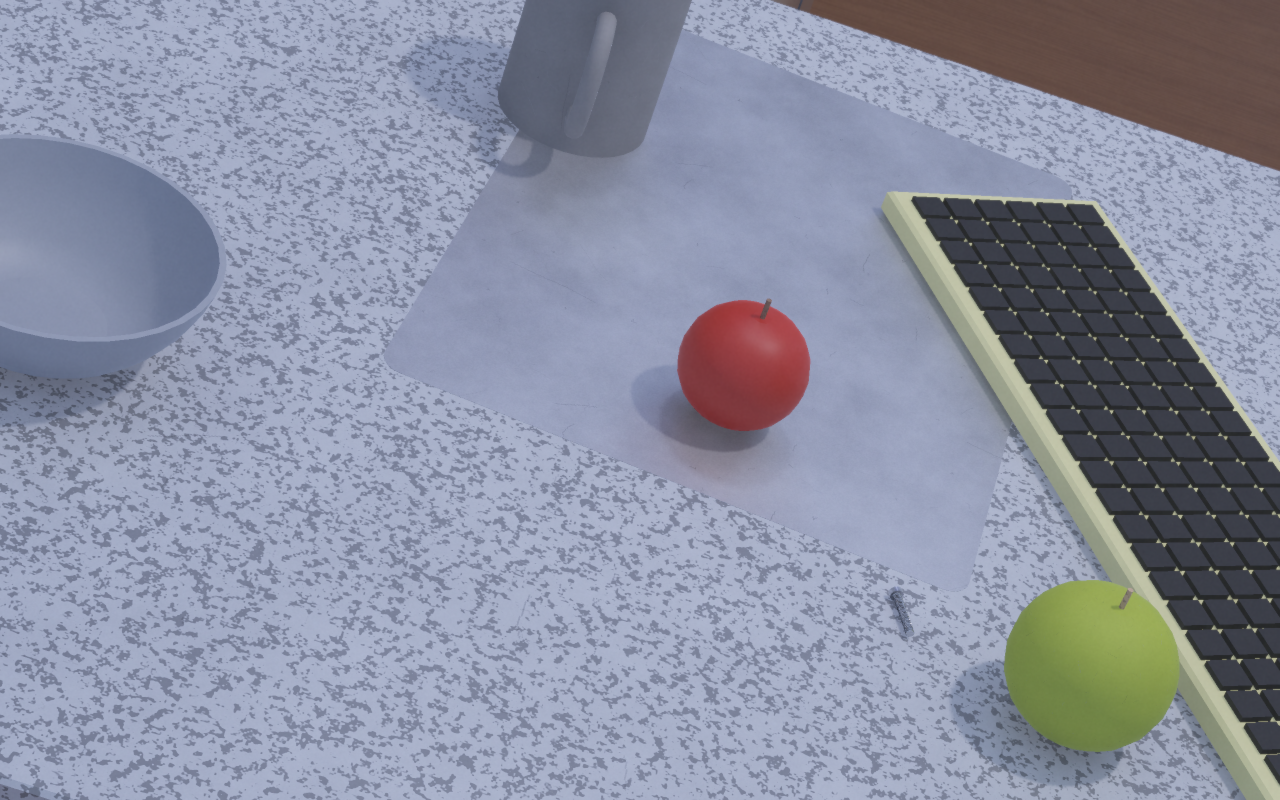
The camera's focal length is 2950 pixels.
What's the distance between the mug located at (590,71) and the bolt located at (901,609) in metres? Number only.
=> 0.32
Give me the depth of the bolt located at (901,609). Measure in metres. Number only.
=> 1.29
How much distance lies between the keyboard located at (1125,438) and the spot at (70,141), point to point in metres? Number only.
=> 0.52
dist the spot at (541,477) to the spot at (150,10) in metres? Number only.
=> 0.37
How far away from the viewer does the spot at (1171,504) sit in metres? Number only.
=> 1.39
